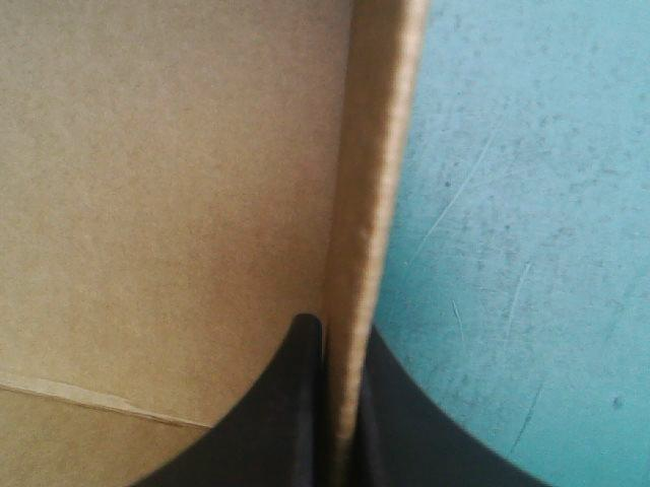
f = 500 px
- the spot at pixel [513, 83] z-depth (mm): 220
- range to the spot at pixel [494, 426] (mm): 220
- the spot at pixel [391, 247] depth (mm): 226
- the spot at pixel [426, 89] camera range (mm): 224
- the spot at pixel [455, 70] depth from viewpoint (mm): 223
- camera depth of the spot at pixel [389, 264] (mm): 226
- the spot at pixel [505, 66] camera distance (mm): 220
